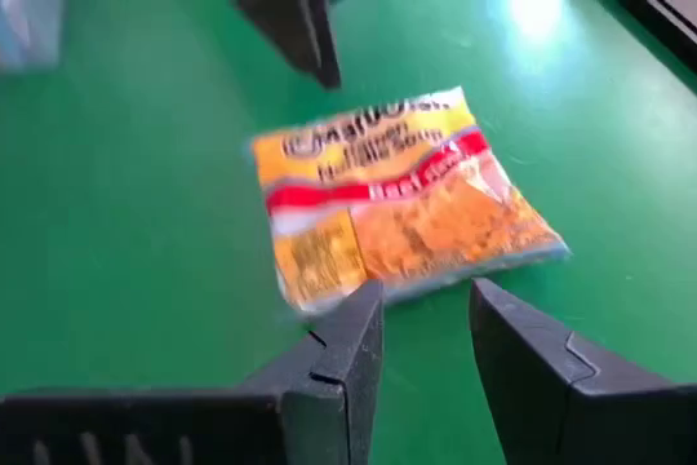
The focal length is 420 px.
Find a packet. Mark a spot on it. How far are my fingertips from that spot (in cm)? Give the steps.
Where the fingertips would meet: pixel (436, 304), depth ≈ 10.9 cm
Packet: pixel (396, 207), depth ≈ 20.0 cm
Forward = object depth − fingertip depth = 20.0 − 10.9 = 9.1 cm
Right of the fingertips ≈ -1.0 cm
Down from the fingertips ≈ -3.1 cm
Straight-line distance = √(forward² + right² + down²) = √(9.1² + (-1.0)² + (-3.1)²) = 9.7 cm
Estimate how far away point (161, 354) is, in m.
0.196
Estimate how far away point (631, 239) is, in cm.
22.5
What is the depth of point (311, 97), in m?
0.291
